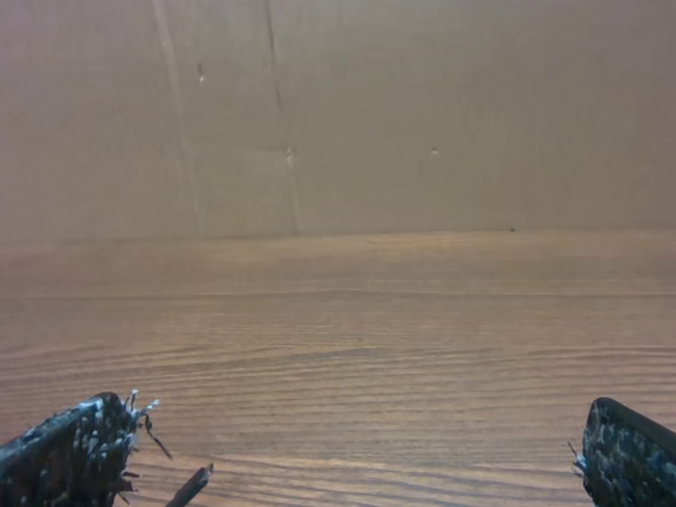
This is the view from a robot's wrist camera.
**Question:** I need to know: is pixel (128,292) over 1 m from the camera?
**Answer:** Nope

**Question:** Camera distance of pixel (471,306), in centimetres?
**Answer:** Estimated at 45.0 cm.

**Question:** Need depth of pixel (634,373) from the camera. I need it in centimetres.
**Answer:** I'd estimate 34.1 cm.

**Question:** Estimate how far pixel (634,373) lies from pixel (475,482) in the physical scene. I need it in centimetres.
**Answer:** They're about 16.6 cm apart.

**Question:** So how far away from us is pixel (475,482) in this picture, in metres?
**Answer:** Roughly 0.277 m.

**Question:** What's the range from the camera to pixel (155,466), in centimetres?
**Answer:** It's roughly 31.8 cm from the lens.

